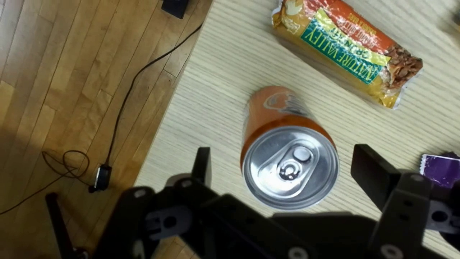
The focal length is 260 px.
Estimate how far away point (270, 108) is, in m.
0.17
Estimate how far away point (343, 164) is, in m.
0.26
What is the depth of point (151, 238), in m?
0.11
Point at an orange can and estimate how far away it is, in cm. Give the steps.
Position in the image: (289, 157)
Opposite edges: (245, 181), (317, 122)
Size in pixels = √((317 - 245)² + (181 - 122)²) = 93 px
Actual size ≈ 5.2 cm
Distance = focal length × actual size / size in pixels = 260 × 5.2 / 93 = 14.5 cm
